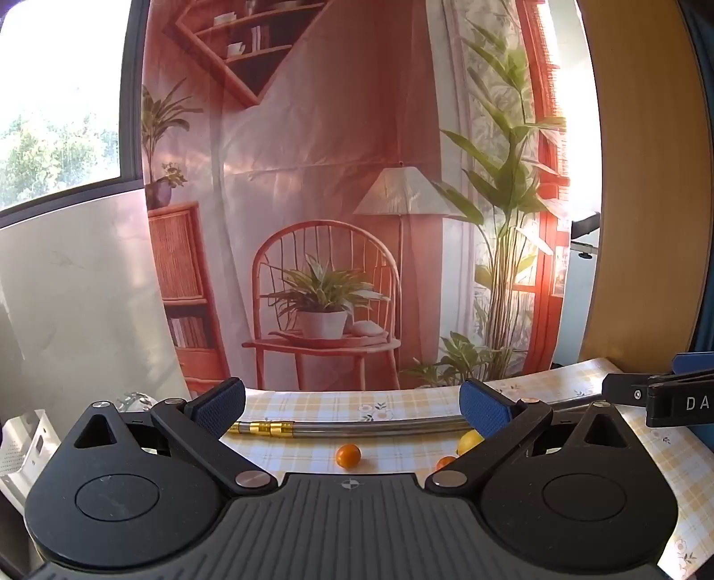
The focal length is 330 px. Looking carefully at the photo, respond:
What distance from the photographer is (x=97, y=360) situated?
0.99 metres

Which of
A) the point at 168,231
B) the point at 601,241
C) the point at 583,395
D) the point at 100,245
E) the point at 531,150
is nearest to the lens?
the point at 583,395

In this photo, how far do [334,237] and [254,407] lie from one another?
1.497 ft

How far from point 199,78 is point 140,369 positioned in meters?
1.06

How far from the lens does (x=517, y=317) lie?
0.86m

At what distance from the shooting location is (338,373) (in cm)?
97.5

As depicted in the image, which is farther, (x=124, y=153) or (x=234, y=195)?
(x=124, y=153)

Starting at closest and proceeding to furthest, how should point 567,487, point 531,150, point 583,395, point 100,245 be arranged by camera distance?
point 567,487
point 583,395
point 531,150
point 100,245

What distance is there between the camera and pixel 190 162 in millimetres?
787

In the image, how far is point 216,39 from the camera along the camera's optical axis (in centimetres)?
65.9

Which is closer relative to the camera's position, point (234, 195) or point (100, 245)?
point (234, 195)

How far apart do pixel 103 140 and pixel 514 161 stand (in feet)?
4.86

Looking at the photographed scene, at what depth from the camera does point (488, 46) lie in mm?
623

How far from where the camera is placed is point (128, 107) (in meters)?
0.93

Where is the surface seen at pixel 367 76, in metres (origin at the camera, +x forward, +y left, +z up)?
(0.687, -0.042, 0.555)

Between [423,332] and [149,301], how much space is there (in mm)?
980

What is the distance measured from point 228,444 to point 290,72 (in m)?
0.85

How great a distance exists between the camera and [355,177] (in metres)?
0.78

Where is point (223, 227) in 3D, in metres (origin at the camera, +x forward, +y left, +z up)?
(0.846, 0.344, 0.200)

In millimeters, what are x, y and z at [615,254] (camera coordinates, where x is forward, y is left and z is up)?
(605, -632, 111)

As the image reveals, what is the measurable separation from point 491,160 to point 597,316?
0.48 meters

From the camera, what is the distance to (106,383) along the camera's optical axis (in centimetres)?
102.0

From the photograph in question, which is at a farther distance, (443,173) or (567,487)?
(443,173)
